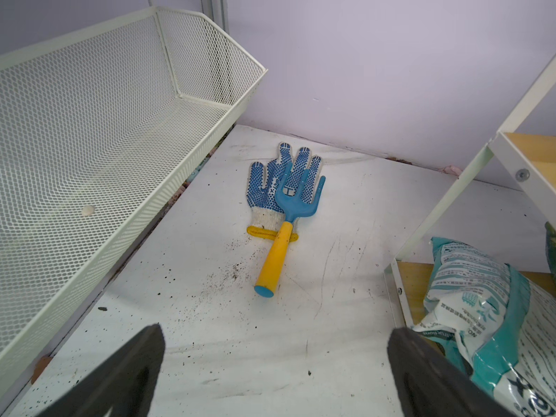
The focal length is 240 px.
Relative to the camera, pixel (62, 112) sits at a depth of 21.1 centimeters.
Pixel (292, 59) has a depth from the camera of 41.8 centimeters.
Judging by eye, the hand rake at (272, 253) is 31.1 centimeters from the camera.
